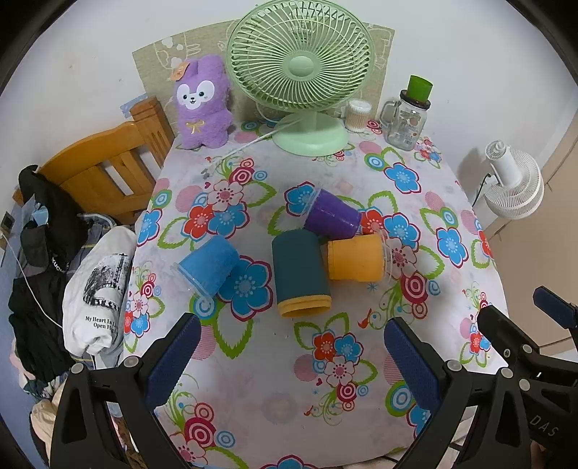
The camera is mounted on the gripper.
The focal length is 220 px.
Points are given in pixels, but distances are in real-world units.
Going straight from pixel (327, 273) to pixel (294, 276) covers 5.1 cm.
From the lens, pixel (370, 397) is about 24.0 cm away.
The distance from the camera to pixel (246, 402) is 24.2 cm.
The camera is separated from pixel (327, 273) by 29.1 cm.
Pixel (115, 152) has a depth from the camera of 44.6 cm.
The camera sees pixel (233, 240) at a depth of 34.9 cm.
The range from the camera to pixel (294, 276) is 26.5 cm.
In this image, the depth of pixel (306, 121) is roughly 41.9 cm.
